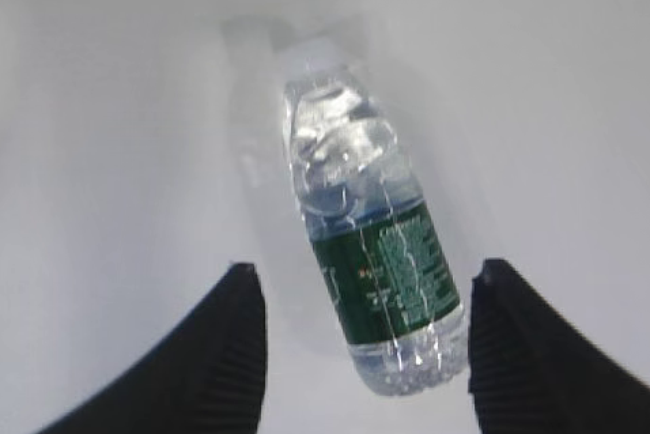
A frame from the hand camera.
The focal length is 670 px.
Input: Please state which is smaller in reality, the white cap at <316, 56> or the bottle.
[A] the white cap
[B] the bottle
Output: [A] the white cap
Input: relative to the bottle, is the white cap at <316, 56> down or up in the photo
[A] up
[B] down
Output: [A] up
